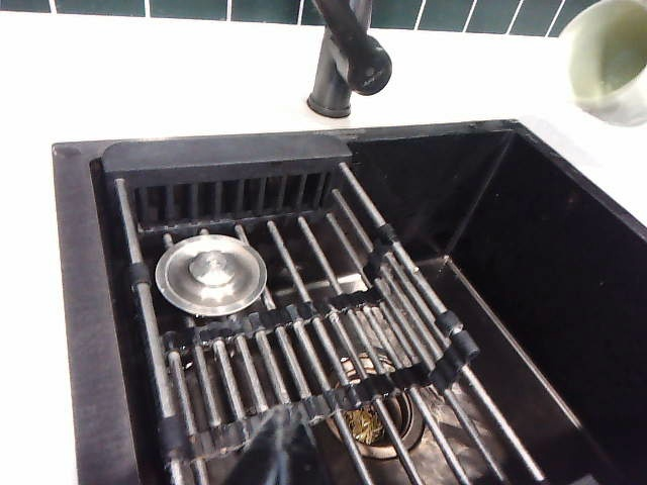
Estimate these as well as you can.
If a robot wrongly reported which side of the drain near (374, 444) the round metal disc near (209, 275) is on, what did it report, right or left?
right
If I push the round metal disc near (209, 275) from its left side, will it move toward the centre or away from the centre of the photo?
toward the centre
